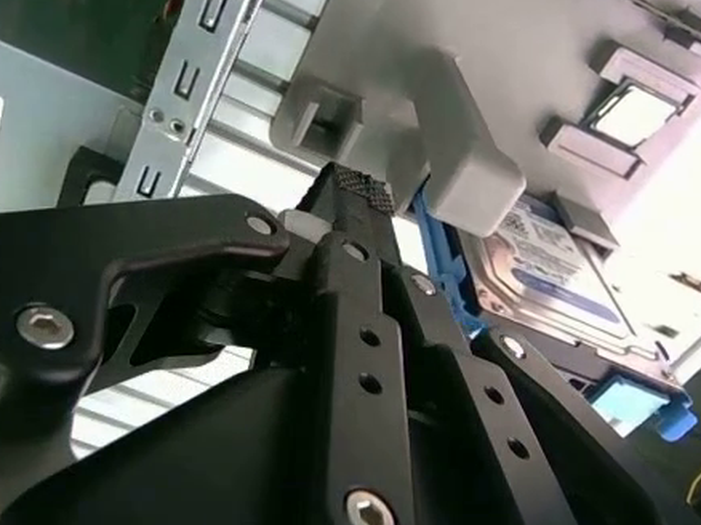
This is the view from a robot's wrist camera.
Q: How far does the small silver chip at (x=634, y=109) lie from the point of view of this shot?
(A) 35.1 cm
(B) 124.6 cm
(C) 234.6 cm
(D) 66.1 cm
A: A
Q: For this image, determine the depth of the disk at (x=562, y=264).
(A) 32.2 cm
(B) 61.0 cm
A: A
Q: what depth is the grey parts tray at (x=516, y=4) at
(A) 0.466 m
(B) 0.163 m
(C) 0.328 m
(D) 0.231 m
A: C
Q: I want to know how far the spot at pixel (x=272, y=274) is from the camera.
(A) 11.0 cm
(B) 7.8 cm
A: A
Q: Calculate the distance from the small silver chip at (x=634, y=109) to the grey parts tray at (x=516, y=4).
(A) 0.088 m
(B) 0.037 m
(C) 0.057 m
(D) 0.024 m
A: A
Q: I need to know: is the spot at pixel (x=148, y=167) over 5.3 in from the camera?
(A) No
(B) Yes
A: B
